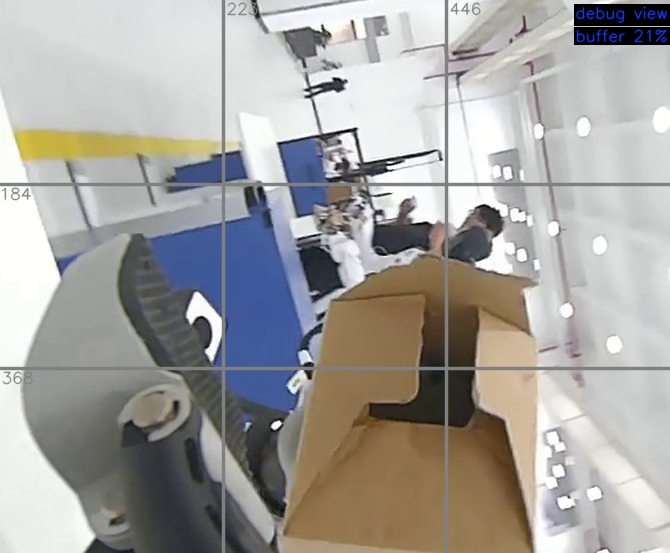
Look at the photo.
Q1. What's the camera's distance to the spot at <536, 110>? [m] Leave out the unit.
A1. 7.08

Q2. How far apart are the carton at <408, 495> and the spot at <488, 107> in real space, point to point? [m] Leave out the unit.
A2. 7.24

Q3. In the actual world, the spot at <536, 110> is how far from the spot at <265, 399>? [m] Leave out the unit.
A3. 6.96

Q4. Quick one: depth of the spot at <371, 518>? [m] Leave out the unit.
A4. 0.18

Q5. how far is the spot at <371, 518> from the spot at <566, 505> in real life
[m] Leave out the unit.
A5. 7.46

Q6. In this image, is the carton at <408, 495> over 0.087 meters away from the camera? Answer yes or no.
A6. yes

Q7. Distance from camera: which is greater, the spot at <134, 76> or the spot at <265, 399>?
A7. spot at <134, 76>

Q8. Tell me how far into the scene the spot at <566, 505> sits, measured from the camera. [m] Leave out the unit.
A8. 6.54

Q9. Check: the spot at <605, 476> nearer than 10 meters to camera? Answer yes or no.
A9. yes

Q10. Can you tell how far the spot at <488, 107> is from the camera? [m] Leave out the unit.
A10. 6.83

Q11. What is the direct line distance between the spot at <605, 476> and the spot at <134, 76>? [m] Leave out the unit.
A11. 6.31

